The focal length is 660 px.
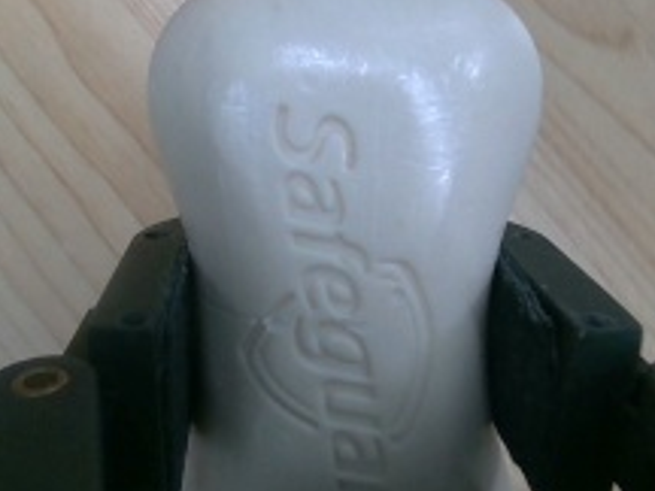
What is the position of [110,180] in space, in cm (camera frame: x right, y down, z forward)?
(-5.3, -1.6, 15.6)

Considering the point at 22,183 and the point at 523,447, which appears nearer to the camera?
the point at 523,447

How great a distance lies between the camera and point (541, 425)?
0.07 metres

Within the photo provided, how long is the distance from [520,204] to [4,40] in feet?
0.43

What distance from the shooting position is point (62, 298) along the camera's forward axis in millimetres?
155

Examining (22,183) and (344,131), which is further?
(22,183)

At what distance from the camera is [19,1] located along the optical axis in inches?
5.96

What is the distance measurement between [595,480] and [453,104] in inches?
1.69

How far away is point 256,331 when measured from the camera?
0.219 ft

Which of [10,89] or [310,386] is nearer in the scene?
[310,386]

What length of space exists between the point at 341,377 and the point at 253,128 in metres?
0.03

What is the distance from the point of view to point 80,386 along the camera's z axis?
0.205ft

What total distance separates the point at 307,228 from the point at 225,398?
0.02 meters

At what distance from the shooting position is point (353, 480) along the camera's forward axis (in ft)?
0.23

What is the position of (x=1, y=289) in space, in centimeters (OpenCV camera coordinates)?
(-7.9, 1.1, 15.3)

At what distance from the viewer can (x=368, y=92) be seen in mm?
62

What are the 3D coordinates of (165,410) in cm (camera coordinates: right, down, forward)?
(-1.7, 1.7, 6.7)

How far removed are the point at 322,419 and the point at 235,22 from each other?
0.04 meters

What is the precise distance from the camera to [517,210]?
16.9 centimetres

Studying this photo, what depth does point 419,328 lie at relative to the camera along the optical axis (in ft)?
0.22
